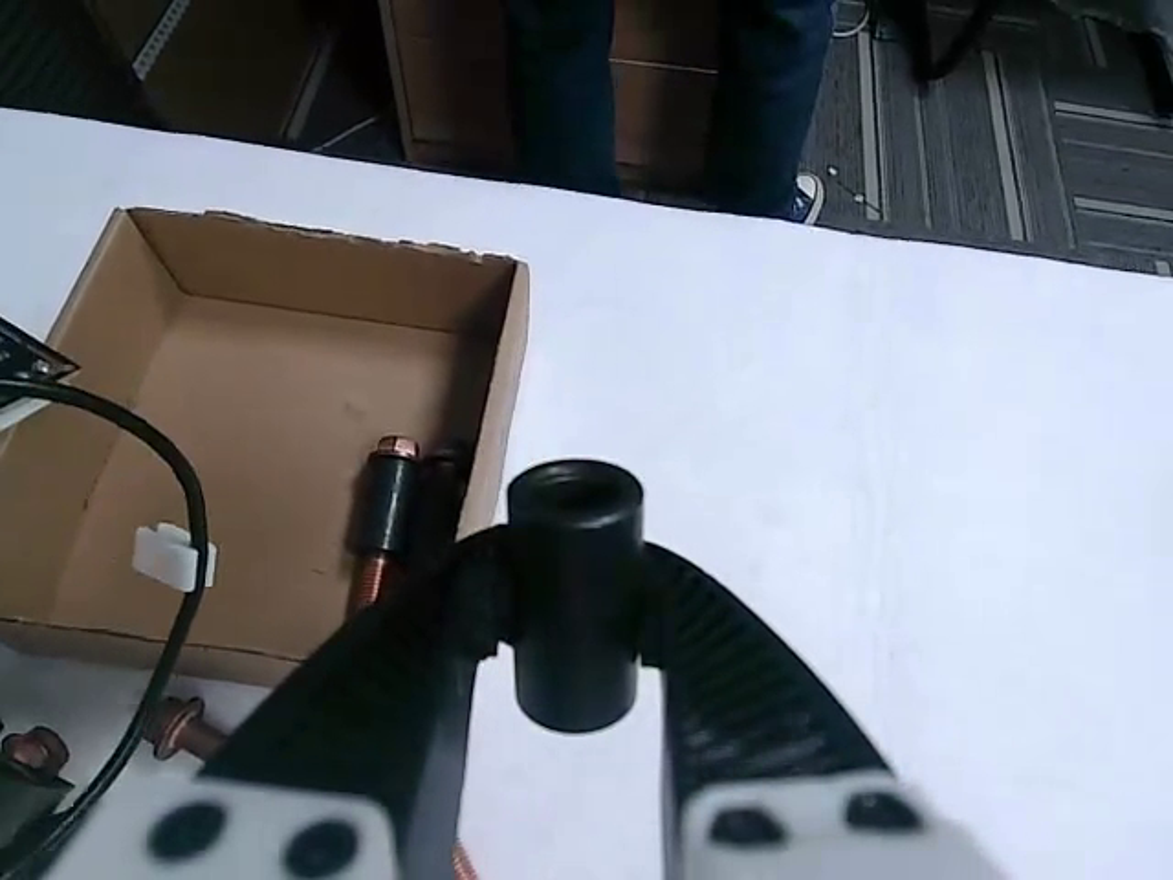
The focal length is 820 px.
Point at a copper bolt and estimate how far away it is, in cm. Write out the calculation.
Location: (176, 728)
Opposite edges: (186, 701), (186, 750)
Span in pixels = 750 - 701 = 49 px
True span ~ 1.5 cm
Distance from the camera = focal length * true span / span in pixels = 820 * 1.5 / 49 = 25.1 cm
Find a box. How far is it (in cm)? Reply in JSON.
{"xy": [275, 347], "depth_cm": 34.0}
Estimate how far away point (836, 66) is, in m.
1.46
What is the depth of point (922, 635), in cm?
29.7
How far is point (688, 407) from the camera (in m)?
0.34
